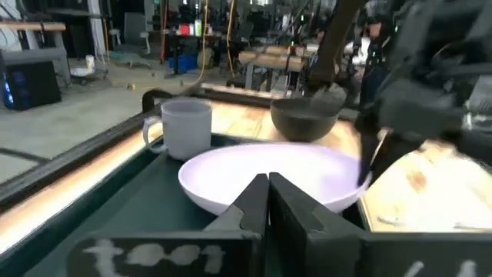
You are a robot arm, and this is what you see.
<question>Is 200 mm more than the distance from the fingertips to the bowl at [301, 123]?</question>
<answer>no</answer>
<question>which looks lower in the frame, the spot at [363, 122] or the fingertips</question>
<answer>the fingertips</answer>
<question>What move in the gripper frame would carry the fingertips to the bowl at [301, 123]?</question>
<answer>right 100 mm; down 87 mm; forward 404 mm</answer>
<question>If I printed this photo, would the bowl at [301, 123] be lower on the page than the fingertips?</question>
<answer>no</answer>
